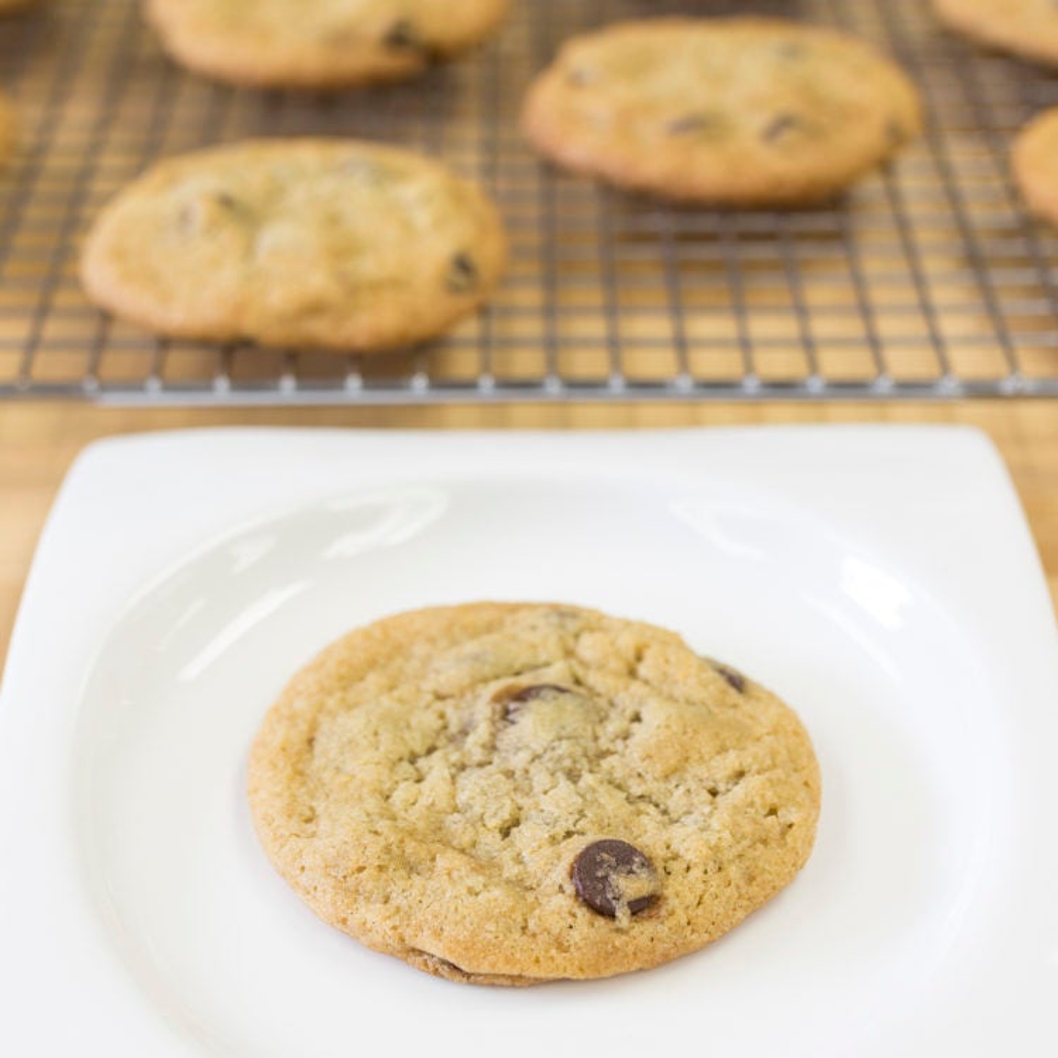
I'm wondering how far the chocolate chip seen at column 614, row 878 is from pixel column 196, row 689.
[A] 0.072 m [B] 0.146 m
A
Where along the depth axis is the chocolate chip seen at column 614, row 878, counting from the camera?
[A] 0.253 m [B] 0.535 m
A
Distance between pixel column 277, row 502 and pixel column 526, row 642 please
[A] 0.075 m [B] 0.030 m [C] 0.047 m
C
